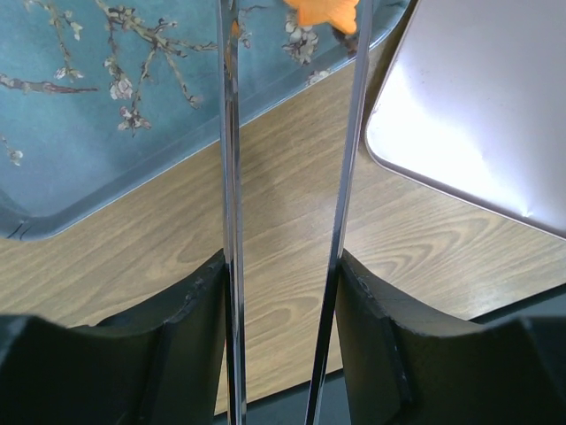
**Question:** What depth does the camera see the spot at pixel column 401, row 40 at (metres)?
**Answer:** roughly 0.190 m

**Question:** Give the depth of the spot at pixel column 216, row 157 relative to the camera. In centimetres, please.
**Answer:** roughly 22.2 cm

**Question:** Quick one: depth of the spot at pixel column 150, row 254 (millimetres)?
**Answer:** roughly 248 mm

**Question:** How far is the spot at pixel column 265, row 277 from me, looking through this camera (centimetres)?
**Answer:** roughly 25.1 cm

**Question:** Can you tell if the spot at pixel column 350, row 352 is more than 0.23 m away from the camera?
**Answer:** no

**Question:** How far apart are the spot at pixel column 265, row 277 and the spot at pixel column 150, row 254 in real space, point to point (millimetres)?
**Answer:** roughly 84 mm

